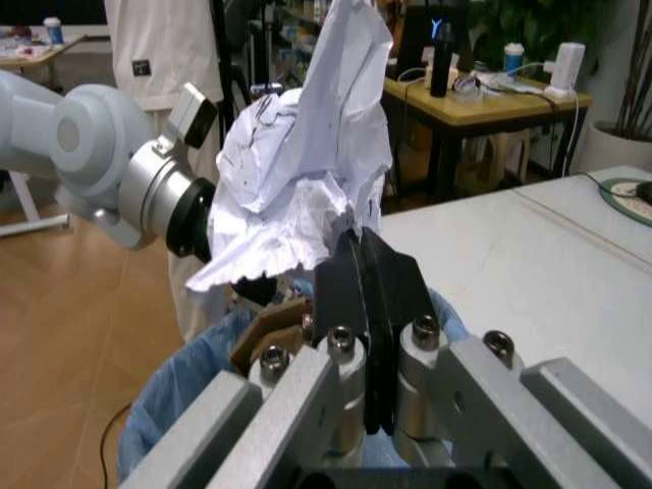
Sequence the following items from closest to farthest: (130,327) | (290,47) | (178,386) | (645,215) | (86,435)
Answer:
(178,386)
(645,215)
(86,435)
(130,327)
(290,47)

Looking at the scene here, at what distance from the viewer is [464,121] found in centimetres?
123.0

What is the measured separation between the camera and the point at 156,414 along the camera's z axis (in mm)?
260

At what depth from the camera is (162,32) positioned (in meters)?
0.82

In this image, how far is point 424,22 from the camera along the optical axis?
152.6cm

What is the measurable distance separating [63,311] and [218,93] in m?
1.33

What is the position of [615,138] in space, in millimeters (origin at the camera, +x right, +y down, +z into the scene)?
(1669, -464, 1852)

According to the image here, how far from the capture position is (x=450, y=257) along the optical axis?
55.5 cm

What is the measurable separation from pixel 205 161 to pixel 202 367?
2.688 feet

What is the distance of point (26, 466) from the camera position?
43.84 inches

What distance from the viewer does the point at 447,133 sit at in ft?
4.15

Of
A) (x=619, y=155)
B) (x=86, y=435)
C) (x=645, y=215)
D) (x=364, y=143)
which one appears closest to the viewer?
(x=364, y=143)

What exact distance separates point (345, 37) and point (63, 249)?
7.970 feet

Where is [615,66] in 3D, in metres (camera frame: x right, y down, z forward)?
(1.984, -0.912, 2.204)

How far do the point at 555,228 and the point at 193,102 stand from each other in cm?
64.4

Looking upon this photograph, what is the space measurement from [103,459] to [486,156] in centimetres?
245.8

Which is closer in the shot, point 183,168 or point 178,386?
point 178,386

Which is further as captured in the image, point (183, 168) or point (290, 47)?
point (290, 47)

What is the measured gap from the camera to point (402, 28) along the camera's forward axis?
4.990 feet

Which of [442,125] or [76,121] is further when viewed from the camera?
[442,125]

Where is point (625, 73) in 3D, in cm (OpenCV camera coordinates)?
(201.1, -86.1, 216.7)

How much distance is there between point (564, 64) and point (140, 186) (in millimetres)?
1740

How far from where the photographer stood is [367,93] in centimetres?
13.9
